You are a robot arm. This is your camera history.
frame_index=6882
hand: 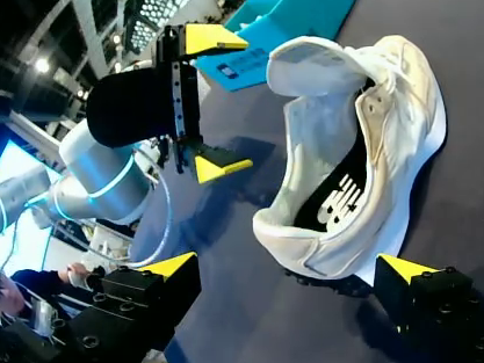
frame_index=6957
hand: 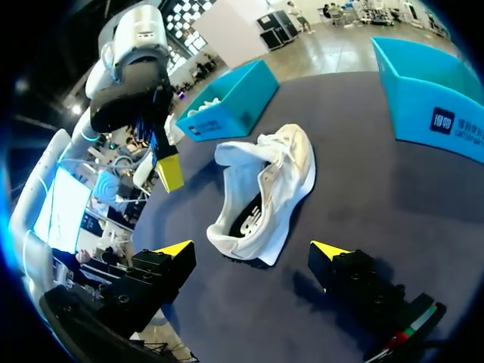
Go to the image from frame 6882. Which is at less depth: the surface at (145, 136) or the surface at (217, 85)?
The surface at (145, 136)
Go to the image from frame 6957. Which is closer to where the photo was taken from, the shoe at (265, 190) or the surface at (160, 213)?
The shoe at (265, 190)
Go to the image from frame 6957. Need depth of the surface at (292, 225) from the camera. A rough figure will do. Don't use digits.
Twenty-seven centimetres
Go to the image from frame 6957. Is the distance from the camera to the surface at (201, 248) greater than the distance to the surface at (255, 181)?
Yes
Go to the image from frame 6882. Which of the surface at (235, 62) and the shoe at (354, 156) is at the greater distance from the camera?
The surface at (235, 62)
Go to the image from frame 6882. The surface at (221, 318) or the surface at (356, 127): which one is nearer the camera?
The surface at (356, 127)
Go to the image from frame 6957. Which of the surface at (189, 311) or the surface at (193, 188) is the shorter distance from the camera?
The surface at (189, 311)
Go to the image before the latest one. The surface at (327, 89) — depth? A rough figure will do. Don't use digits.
Eighteen centimetres
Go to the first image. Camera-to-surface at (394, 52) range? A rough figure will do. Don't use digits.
Eighteen centimetres
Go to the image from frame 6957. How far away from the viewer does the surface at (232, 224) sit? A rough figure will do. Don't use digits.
Twenty-six centimetres
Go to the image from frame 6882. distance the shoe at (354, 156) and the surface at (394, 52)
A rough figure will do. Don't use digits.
Twelve centimetres
